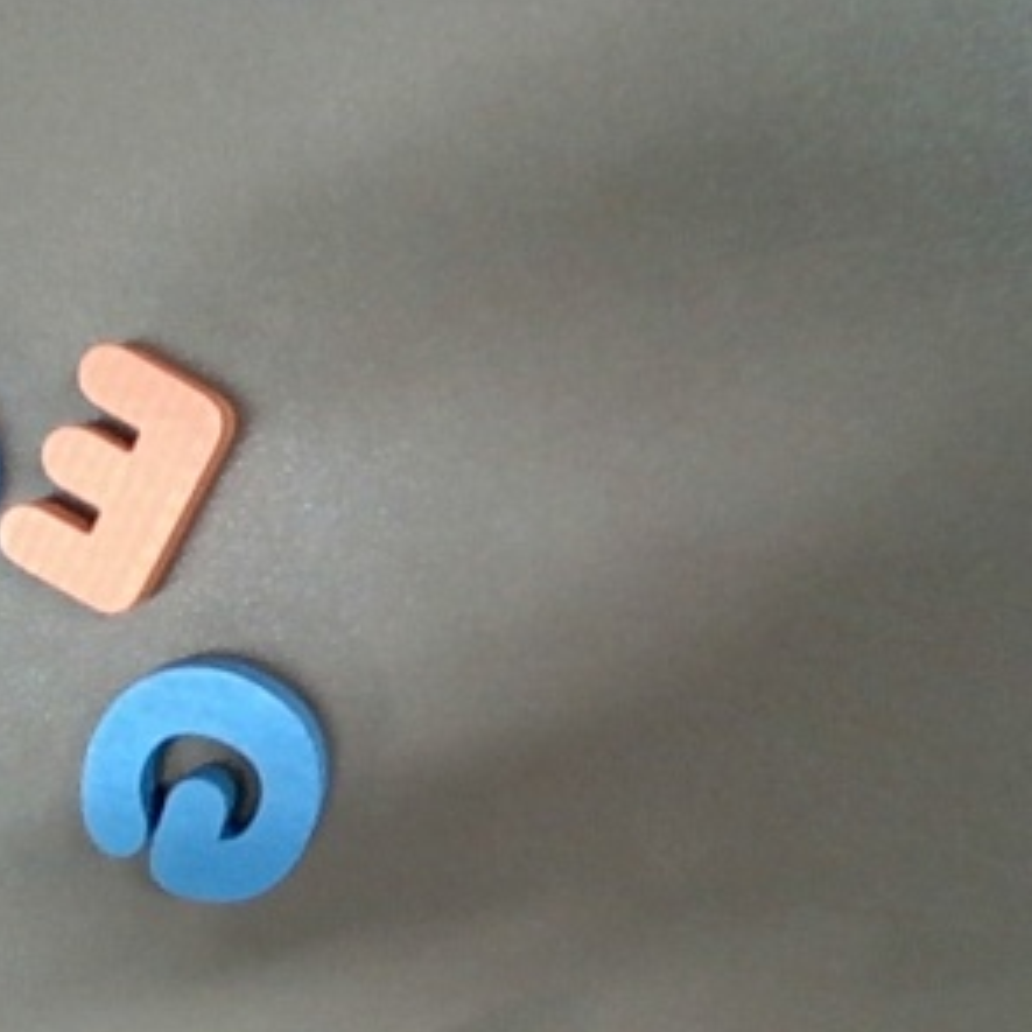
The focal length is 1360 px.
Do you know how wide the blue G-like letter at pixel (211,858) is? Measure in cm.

~3.2 centimeters

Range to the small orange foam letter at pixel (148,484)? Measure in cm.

~17.4 centimeters

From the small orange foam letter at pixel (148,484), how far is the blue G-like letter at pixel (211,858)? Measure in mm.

~51 millimeters

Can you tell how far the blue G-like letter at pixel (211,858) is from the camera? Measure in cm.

~18.2 centimeters

